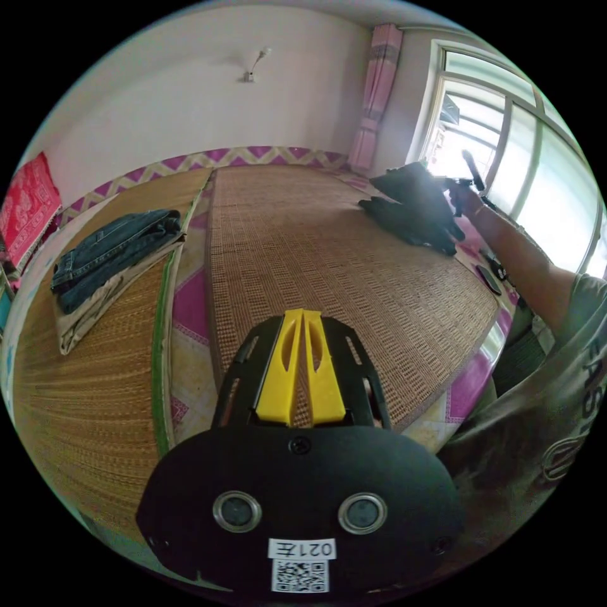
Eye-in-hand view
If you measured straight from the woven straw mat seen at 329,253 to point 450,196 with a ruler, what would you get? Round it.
107cm.
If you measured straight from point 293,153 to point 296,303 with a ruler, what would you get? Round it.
204cm.
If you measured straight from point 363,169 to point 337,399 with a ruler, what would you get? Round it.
233cm.
